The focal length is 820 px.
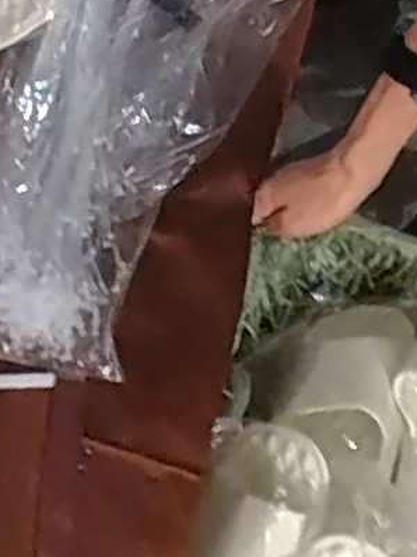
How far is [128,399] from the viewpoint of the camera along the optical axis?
0.536m

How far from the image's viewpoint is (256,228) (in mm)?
620

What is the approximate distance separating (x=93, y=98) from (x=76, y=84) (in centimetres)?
1.7

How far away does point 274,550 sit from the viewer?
538 millimetres

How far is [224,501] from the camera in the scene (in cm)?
57.4

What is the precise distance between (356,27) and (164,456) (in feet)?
3.969

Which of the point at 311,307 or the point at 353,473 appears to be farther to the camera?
the point at 311,307

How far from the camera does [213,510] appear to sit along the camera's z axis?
1.879ft

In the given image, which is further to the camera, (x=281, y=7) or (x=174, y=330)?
(x=281, y=7)

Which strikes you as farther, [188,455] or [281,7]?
[281,7]

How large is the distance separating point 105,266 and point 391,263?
220 mm

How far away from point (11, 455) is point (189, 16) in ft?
1.130

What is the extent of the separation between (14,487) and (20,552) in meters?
0.041

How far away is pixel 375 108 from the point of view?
0.539 m

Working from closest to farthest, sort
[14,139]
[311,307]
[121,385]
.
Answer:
1. [121,385]
2. [14,139]
3. [311,307]

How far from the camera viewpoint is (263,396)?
2.168 feet

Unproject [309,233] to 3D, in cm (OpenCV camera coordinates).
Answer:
(7.3, -3.3, 59.1)

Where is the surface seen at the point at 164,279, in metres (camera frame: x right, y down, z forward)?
(-0.030, 0.000, 0.559)

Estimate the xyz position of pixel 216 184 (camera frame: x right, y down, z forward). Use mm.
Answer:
(6, -69, 592)

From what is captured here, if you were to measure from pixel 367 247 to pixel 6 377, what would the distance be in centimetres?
28.1

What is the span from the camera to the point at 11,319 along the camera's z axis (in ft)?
1.796

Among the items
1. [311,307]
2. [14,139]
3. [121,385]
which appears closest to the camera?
[121,385]

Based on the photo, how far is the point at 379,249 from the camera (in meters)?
0.622
